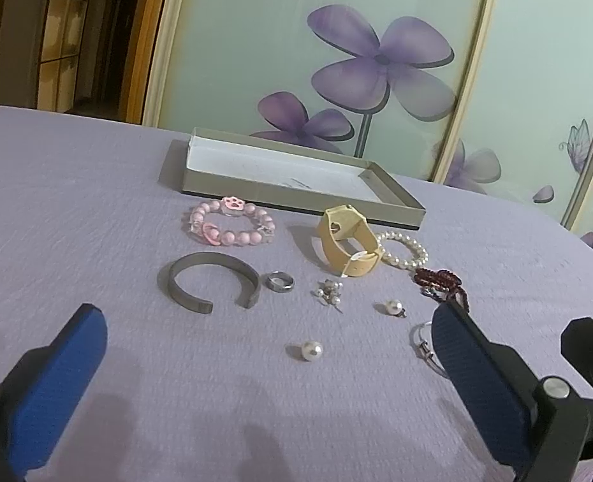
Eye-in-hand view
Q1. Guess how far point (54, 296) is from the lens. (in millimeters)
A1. about 215 mm

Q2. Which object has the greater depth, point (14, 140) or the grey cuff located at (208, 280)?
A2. point (14, 140)

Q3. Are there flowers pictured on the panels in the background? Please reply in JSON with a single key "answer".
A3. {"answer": "yes"}

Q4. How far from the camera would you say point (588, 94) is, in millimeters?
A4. about 1113 mm

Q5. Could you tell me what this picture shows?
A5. A robot gripper reaches over a cloth-covered surface where several pieces of jewelry are spread out in front of a shallow open box, with purple flower panels behind.

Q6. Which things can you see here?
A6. I can see a pink beaded bracelet, a grey cuff, a ring, a yellowish watch-like band, a white beaded bracelet, some small pearl pieces, a dark red beaded item, a thin silvery band, a shallow box and gripper fingers.

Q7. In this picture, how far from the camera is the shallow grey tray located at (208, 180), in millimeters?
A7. about 396 mm

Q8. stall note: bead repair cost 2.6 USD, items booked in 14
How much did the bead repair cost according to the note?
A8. The bead repair cost 2.6 USD.

